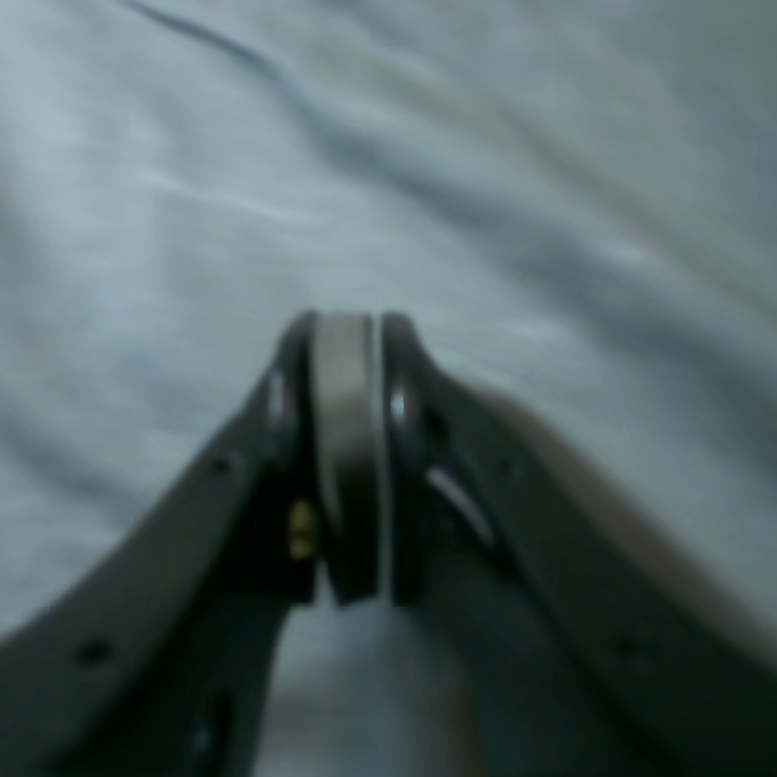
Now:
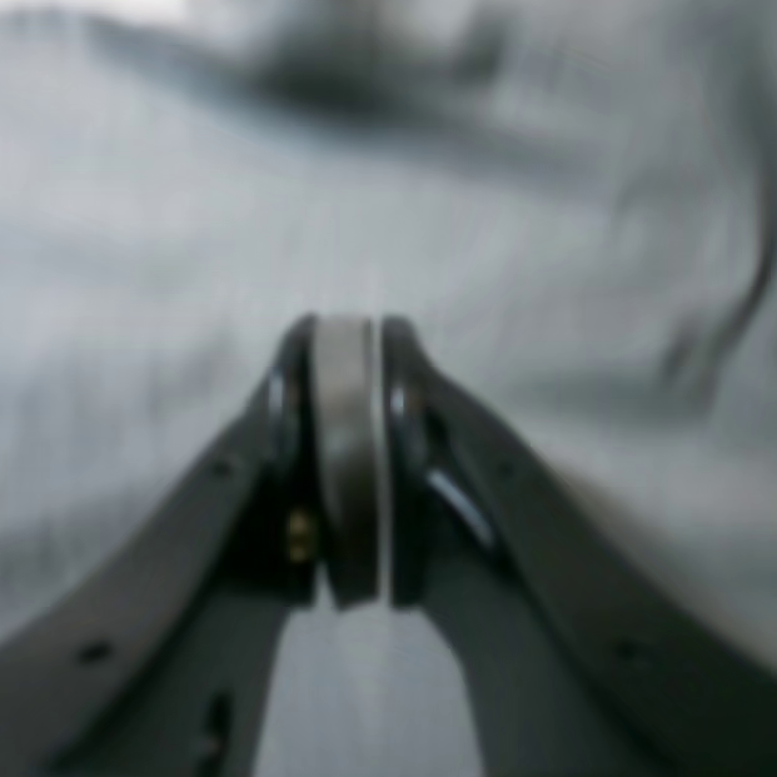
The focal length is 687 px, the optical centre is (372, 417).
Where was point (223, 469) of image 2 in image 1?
on the gripper
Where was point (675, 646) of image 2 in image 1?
on the gripper
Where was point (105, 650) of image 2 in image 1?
on the gripper
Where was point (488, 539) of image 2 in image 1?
on the gripper
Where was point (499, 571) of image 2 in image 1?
on the gripper
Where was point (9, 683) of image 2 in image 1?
on the gripper
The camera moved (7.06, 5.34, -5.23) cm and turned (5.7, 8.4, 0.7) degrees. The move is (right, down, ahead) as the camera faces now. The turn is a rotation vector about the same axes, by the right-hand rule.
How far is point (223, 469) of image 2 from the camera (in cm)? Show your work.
In image 1: it moves with the camera, so can't triangulate
Estimated depth ≈ 8.5 cm
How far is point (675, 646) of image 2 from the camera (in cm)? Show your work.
In image 1: it moves with the camera, so can't triangulate
Estimated depth ≈ 5.8 cm
